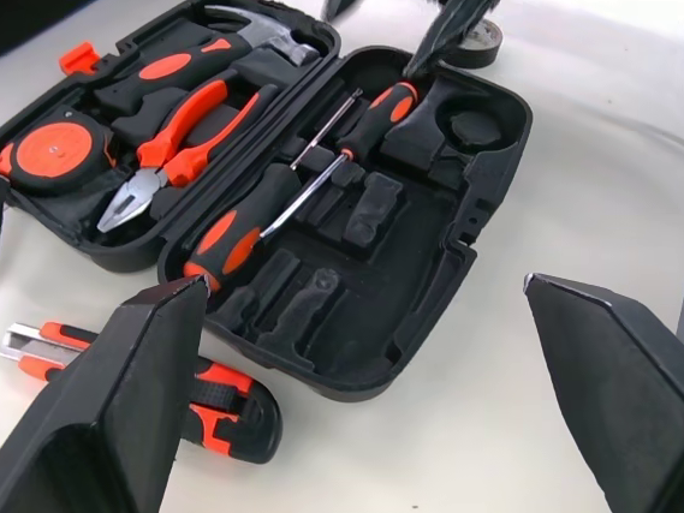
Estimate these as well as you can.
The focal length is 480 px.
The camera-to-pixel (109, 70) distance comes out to 0.328 m.
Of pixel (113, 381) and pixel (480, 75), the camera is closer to pixel (113, 381).
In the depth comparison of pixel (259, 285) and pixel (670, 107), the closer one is pixel (259, 285).
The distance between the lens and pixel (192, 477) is 0.213 m.
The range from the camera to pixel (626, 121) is 0.362 m.
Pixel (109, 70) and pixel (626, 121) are 0.379 m apart.
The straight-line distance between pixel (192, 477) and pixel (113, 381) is 0.178 m.
